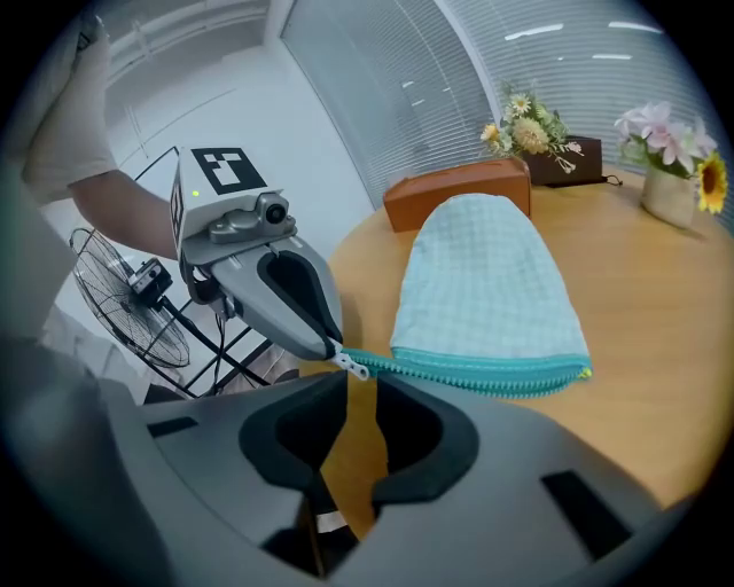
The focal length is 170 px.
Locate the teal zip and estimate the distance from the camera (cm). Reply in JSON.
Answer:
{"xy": [481, 374], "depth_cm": 9.4}

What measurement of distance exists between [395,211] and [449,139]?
793 mm

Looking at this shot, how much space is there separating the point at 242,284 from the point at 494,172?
348mm

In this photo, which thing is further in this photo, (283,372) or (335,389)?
(283,372)

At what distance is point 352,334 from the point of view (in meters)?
0.189

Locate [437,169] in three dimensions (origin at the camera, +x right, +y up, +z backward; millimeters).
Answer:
(412, 695, -838)

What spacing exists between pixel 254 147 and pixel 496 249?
5.674 feet

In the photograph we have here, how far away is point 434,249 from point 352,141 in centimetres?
146.9

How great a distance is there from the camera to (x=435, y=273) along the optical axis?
160mm

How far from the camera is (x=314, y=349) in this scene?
0.358 ft

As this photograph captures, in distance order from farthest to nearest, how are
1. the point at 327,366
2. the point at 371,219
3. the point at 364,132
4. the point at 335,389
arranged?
the point at 364,132 > the point at 371,219 > the point at 327,366 > the point at 335,389

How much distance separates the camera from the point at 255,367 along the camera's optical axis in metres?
1.411

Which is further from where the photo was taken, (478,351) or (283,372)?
(283,372)

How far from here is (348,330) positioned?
0.643ft

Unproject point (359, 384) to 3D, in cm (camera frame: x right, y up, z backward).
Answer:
(-0.5, -8.1, -13.7)

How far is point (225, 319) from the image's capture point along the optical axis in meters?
0.159

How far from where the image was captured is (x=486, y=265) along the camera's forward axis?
0.441ft

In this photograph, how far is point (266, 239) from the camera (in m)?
0.136
